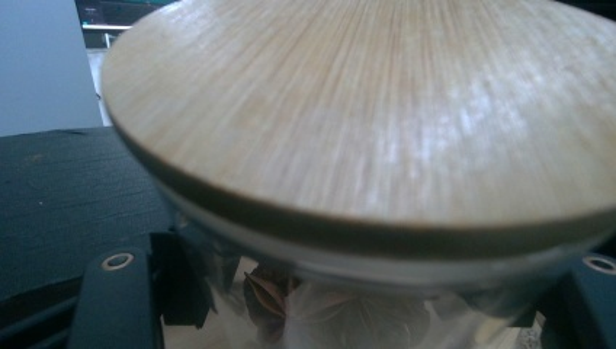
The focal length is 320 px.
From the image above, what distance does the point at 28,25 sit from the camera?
1.15 metres

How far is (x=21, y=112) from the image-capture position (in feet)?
3.91

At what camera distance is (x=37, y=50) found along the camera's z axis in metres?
1.18

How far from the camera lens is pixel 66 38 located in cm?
123.8

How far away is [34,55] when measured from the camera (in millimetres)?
1177

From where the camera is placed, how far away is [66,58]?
1.25m

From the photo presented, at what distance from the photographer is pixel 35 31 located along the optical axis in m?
1.17

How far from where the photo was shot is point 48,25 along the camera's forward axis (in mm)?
1192

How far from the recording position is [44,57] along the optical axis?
120.0cm
